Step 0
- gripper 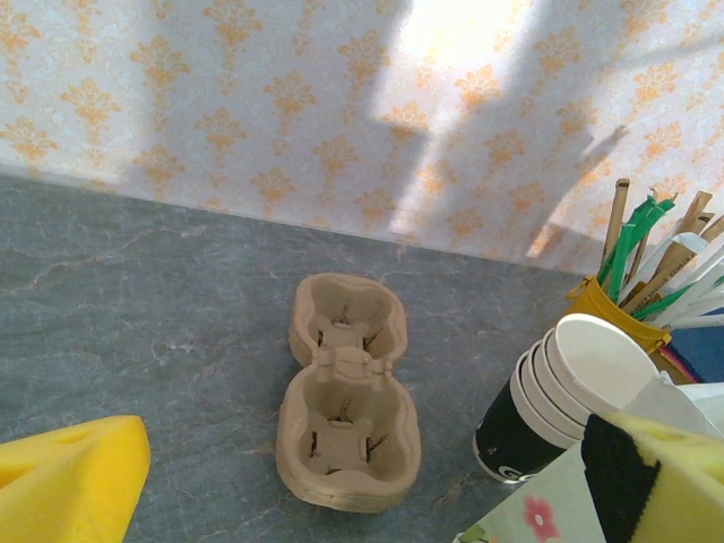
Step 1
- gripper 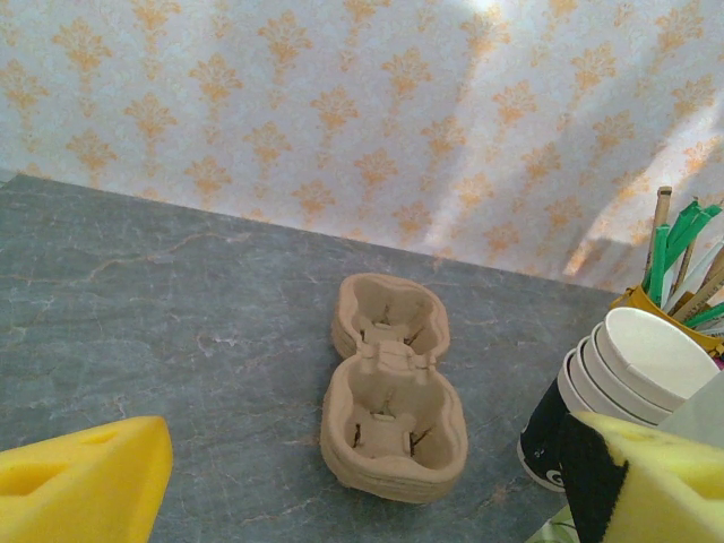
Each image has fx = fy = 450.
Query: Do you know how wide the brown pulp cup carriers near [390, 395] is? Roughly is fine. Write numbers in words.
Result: Ten centimetres
